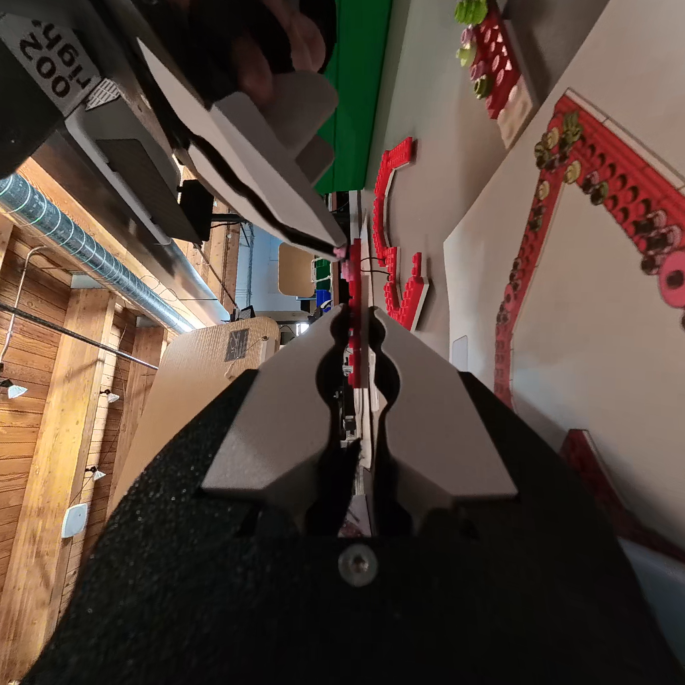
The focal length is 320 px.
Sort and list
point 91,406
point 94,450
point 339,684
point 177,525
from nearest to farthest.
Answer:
point 339,684, point 177,525, point 91,406, point 94,450

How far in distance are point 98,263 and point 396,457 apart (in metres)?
3.372

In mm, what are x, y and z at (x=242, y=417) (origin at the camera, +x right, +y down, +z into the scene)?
(-25, 19, 81)

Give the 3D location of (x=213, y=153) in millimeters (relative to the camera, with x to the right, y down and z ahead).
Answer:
(-60, -88, 153)

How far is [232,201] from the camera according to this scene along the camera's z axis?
0.550ft

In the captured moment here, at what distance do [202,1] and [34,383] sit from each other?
13.147ft

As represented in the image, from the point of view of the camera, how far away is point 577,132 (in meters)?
0.087

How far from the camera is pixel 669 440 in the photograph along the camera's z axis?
0.205 ft

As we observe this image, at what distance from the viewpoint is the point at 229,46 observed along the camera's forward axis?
0.396 ft

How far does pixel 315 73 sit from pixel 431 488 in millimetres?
167

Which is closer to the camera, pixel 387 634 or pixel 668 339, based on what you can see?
pixel 387 634

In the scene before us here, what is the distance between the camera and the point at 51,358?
10.494 ft

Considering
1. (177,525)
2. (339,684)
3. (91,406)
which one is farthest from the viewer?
(91,406)

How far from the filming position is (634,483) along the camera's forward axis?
0.069 metres

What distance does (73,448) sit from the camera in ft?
9.984

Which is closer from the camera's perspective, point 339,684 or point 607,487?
point 339,684

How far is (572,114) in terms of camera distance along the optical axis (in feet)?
0.289

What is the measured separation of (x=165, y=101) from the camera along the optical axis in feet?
0.492

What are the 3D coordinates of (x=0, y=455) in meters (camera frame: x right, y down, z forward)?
(-2.747, 0.912, 2.709)

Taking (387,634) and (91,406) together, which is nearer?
(387,634)

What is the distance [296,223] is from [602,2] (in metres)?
0.107

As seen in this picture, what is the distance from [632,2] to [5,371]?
3915 mm

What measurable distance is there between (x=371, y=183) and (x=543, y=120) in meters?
0.373
